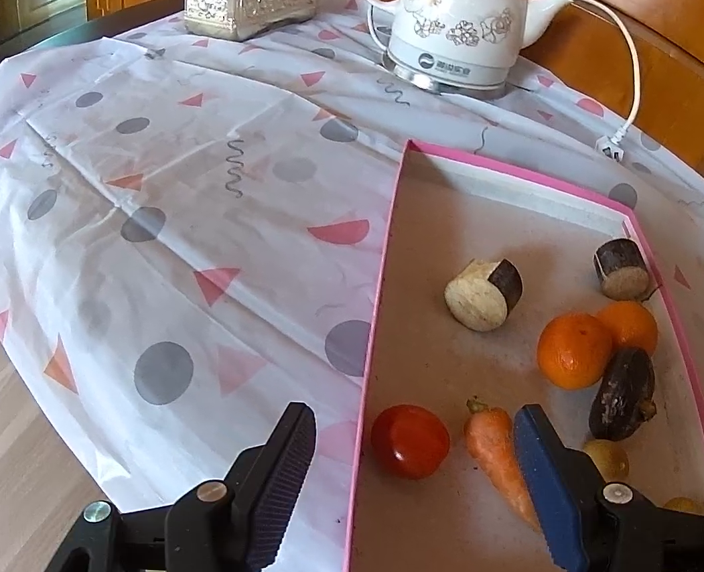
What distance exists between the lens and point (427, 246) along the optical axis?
0.781 feet

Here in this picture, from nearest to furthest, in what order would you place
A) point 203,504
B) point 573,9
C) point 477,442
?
point 203,504
point 477,442
point 573,9

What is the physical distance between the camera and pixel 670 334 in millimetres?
195

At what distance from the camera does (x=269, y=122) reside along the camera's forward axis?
308 mm

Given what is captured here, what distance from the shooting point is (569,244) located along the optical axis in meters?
0.260

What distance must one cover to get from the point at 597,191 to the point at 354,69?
0.277 m

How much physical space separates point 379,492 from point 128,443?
0.117 m

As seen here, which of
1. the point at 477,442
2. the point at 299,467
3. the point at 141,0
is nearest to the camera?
the point at 299,467

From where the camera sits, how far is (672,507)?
0.131 metres

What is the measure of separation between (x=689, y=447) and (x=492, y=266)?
0.154m

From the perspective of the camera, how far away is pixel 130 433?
0.529ft

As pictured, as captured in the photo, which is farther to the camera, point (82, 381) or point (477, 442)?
point (82, 381)

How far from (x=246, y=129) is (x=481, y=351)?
24.0 cm

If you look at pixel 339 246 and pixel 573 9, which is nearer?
pixel 339 246

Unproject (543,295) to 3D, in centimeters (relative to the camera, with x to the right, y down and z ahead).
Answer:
(11.4, 0.5, 22.7)

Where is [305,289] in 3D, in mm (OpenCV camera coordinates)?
(-24, 2, 210)

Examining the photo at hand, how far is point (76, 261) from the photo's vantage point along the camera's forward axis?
202 mm

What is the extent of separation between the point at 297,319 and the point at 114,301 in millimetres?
99

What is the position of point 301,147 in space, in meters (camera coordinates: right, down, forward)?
(-0.039, -0.103, 0.294)

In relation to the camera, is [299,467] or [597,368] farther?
[597,368]

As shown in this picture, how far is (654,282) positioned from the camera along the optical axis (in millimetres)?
218

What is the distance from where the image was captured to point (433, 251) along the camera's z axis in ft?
0.775

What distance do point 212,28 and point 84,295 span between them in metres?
0.417
